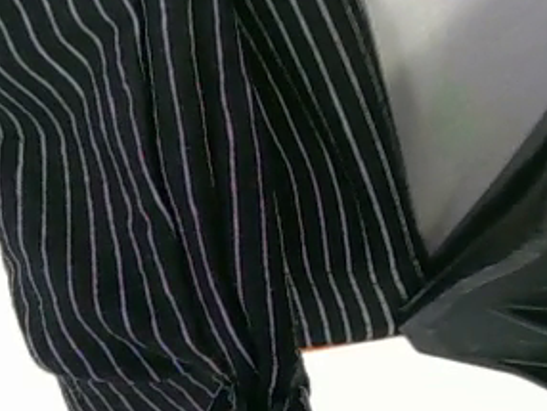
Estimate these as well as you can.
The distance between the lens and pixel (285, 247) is 17.8 centimeters.
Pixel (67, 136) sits 17.1 centimeters from the camera.
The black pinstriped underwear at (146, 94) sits 16.3 centimeters from the camera.
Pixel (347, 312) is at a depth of 18.2 centimeters.
